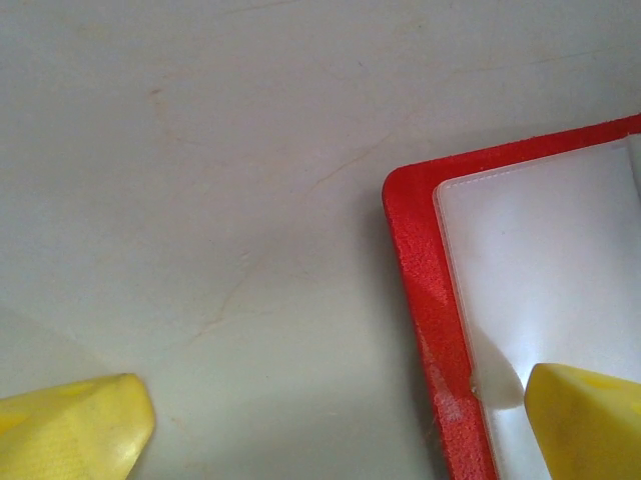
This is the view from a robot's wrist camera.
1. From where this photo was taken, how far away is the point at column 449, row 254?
3.6 in
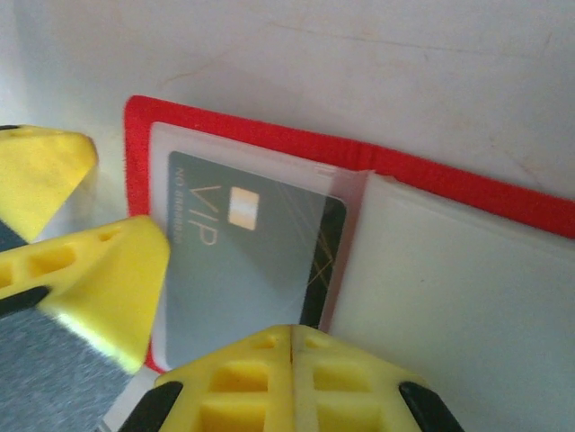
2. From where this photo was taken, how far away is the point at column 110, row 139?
6.2 in
